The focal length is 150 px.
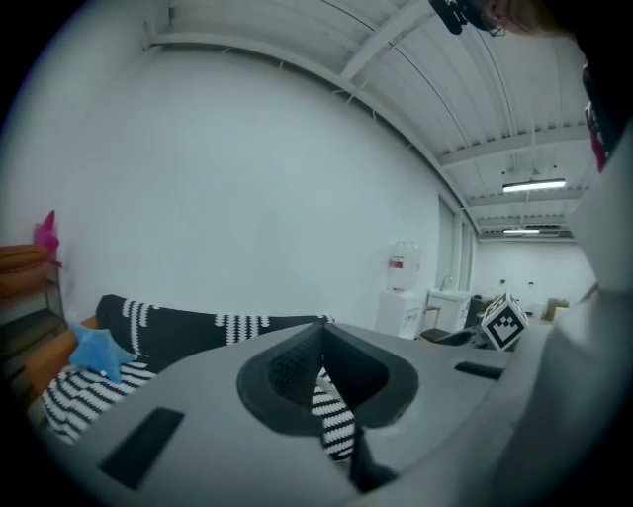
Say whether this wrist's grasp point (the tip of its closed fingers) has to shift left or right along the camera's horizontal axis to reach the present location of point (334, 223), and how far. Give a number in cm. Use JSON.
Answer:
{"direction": "right", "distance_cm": 10.6}

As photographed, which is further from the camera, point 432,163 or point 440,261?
point 440,261

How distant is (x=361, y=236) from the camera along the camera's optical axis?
3.877ft

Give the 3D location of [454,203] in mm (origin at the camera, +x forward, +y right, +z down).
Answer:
(2451, 2879, -1006)

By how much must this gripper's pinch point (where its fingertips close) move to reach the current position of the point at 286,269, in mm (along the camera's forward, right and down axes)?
(799, -211, 65)

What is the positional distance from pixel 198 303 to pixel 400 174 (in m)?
2.11

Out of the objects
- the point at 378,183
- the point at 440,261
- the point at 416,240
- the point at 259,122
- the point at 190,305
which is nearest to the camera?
the point at 190,305

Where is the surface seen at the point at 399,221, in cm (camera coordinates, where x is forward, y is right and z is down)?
(142.2, 82.7, -30.5)

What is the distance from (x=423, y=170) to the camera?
176.2 cm

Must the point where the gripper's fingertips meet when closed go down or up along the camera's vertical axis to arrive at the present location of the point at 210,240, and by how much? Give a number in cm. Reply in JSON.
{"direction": "up", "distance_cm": 11.1}

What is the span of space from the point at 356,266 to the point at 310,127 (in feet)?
3.80

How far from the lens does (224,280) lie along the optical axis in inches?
29.29

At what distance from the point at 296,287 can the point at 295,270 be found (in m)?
0.11

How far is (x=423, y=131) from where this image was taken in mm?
1385

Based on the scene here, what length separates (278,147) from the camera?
2.810ft

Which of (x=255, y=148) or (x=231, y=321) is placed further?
(x=255, y=148)

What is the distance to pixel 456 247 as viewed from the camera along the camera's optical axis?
273.2cm

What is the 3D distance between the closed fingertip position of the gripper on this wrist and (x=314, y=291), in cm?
91.6

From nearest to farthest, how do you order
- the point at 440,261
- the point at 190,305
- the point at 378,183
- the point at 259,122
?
the point at 190,305, the point at 259,122, the point at 378,183, the point at 440,261

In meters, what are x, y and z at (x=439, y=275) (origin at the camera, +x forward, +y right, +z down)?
(2.366, 2.288, 0.476)

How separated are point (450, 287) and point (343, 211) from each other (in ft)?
8.18

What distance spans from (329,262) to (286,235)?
36.4 centimetres

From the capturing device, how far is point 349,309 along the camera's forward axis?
1144 millimetres

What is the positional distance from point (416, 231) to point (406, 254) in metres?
0.65

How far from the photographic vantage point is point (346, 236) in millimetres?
1114

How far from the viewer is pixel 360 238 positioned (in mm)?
1176

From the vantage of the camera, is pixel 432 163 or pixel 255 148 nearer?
pixel 255 148
